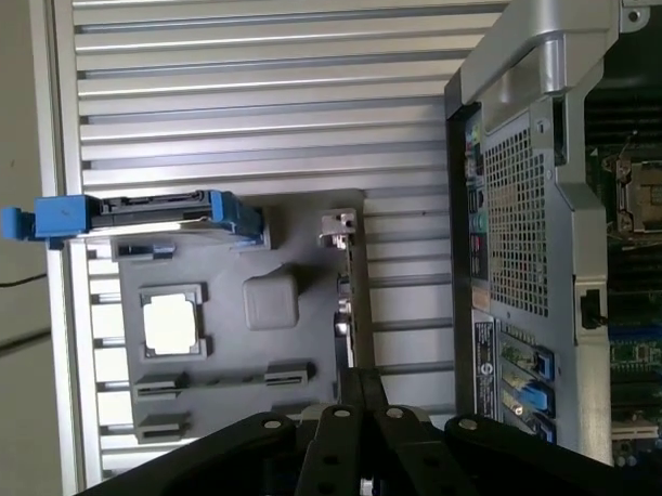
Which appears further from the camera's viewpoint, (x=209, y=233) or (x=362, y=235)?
(x=362, y=235)

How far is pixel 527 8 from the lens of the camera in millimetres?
218

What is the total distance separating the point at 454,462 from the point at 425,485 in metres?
0.01

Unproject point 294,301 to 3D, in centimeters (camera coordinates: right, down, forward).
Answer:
(-2.0, 3.0, 23.7)

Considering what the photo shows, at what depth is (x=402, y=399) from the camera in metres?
0.38

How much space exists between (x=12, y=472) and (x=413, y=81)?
4.918ft

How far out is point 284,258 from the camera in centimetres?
37.1

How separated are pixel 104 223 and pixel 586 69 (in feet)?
0.85

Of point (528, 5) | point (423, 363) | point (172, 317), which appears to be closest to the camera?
point (528, 5)

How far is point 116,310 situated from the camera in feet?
1.23

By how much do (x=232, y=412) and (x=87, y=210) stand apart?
0.23 meters

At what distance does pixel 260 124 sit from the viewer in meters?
0.38

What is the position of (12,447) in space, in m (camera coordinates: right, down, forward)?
(-0.905, 0.568, 1.196)

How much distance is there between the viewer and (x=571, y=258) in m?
0.21

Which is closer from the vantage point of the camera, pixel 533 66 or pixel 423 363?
pixel 533 66

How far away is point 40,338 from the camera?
23.23 inches

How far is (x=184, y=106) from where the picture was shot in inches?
14.83

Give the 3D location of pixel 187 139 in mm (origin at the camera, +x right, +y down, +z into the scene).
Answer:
(-126, -96, 377)

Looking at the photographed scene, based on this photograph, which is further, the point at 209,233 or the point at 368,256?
the point at 368,256

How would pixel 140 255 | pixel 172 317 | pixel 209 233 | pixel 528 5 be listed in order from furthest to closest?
pixel 172 317 > pixel 140 255 > pixel 209 233 > pixel 528 5

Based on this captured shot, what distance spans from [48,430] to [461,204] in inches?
53.33

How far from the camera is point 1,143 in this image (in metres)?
1.16

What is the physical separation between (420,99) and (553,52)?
6.58 inches
